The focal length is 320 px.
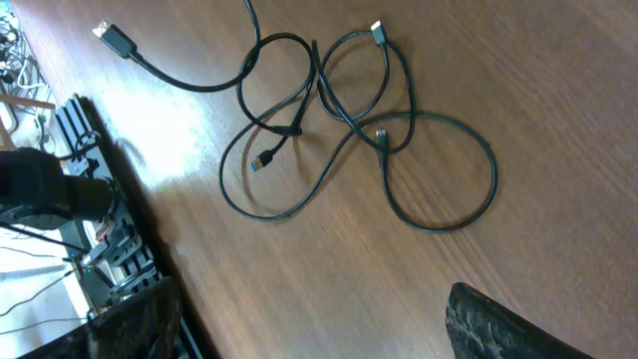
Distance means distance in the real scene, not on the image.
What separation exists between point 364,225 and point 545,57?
10.77 inches

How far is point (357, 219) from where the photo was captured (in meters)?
0.393

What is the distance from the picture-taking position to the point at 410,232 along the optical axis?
37.3 centimetres

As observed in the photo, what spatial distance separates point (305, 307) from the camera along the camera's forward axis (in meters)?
0.400

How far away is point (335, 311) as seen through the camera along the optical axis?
389 millimetres

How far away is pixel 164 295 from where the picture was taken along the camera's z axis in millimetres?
82

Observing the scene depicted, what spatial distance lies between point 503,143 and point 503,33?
0.128 meters

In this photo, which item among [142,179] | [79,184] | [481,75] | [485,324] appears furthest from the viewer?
[142,179]

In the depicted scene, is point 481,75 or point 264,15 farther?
point 264,15

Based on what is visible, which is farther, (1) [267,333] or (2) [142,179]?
(2) [142,179]

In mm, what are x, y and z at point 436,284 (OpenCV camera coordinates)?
(133, 118, 359)

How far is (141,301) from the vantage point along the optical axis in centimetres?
7.5

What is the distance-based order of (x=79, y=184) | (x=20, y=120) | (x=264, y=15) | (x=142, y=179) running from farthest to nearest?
(x=20, y=120) > (x=142, y=179) > (x=264, y=15) > (x=79, y=184)

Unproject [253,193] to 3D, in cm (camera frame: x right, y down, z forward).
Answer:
(-8.5, 2.0, 43.9)

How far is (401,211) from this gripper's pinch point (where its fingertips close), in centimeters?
30.0

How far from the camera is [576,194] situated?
328mm

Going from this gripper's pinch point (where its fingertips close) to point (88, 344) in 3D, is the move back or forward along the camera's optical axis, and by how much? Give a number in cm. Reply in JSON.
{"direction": "back", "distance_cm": 3.7}

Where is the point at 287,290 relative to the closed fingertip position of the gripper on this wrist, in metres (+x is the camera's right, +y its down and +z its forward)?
(-0.036, 0.107, 0.315)

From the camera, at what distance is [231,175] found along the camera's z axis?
0.452m

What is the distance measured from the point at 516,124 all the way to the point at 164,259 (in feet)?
1.610

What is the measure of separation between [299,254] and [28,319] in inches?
78.44

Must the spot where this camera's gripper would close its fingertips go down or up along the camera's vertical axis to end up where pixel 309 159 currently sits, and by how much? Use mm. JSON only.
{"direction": "up", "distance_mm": 61}

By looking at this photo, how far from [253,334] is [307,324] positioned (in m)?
0.077

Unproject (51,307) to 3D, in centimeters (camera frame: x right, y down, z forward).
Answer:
(-132.0, 64.0, 159.6)

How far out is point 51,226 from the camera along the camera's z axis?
0.390m

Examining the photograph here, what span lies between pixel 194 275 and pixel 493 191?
1.303ft

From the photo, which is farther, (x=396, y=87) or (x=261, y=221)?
(x=261, y=221)
